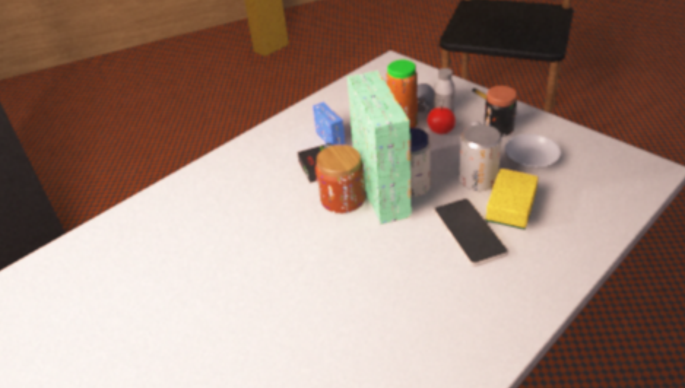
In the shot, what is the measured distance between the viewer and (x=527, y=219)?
3.542ft

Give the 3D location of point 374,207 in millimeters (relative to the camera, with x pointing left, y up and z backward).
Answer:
(-62, -24, -1136)

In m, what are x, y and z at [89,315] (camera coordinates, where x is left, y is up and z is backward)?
(0.407, -0.195, -1.023)

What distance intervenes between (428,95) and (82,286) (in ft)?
2.616

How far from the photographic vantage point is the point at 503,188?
1.107 meters

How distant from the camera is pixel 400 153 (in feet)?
3.362

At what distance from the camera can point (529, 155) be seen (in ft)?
4.029

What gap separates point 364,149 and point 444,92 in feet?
1.010

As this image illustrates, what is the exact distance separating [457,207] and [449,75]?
32.4cm

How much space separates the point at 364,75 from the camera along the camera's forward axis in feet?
3.618

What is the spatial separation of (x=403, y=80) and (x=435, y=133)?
0.141 m

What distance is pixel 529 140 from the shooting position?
125.0 cm

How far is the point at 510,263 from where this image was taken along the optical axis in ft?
3.368

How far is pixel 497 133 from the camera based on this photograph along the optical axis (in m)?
1.117

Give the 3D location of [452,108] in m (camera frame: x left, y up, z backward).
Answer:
(-0.245, 0.191, -1.342)

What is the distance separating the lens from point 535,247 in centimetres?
104.8
